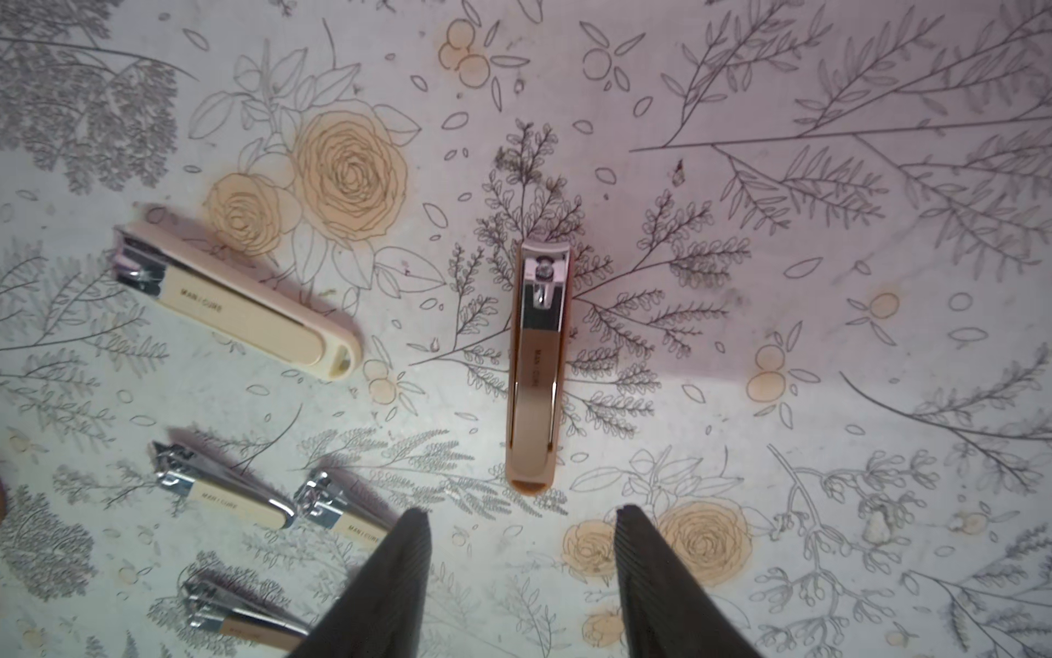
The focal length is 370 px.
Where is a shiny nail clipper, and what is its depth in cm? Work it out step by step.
Pixel: (542, 289)
Endpoints: (510, 366), (562, 370)
Apparent size = √((562 − 510)² + (370 − 366)²) = 52 px
Actual size ≈ 1.7 cm
Distance = focal length × actual size / apparent size = 370 × 1.7 / 52 = 12.1 cm
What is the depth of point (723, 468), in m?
0.14
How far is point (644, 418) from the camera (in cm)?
13.7
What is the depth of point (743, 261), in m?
0.12
